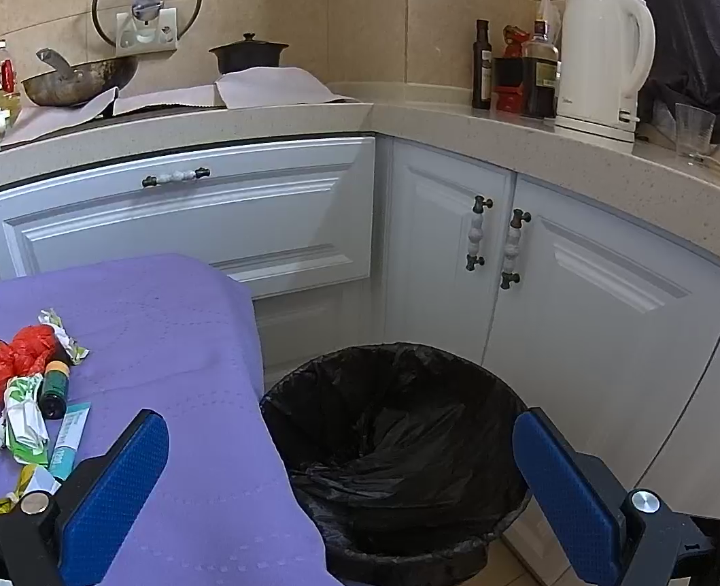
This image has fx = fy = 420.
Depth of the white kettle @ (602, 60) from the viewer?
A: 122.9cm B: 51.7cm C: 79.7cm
B
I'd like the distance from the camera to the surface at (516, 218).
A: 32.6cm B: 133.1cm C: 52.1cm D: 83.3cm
C
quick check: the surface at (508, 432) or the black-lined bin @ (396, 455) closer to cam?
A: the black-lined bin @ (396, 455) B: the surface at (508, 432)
B
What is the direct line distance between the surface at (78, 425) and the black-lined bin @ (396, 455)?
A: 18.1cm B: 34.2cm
B
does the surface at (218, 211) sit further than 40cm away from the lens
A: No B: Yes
B
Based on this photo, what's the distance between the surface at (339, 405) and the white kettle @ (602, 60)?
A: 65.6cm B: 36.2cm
A
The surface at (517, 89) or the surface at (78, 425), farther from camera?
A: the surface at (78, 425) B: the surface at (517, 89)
B
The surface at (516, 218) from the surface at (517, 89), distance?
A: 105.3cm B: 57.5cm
B
